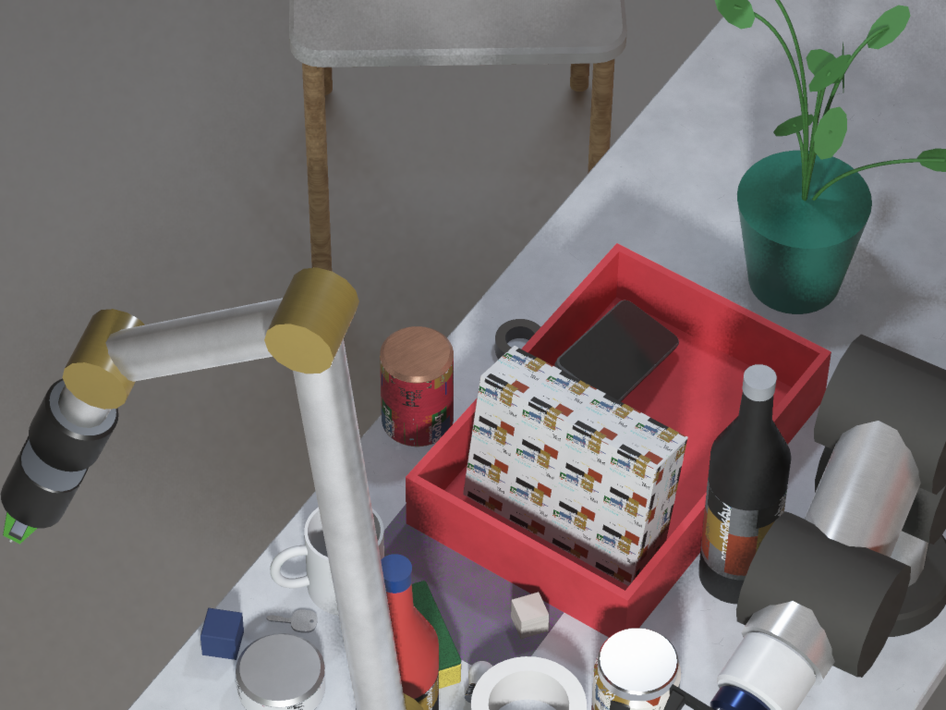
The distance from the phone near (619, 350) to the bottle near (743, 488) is 32 cm.
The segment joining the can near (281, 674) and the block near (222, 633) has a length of 8 cm.
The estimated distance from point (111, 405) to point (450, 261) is 196 cm.
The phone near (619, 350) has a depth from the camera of 324 cm.
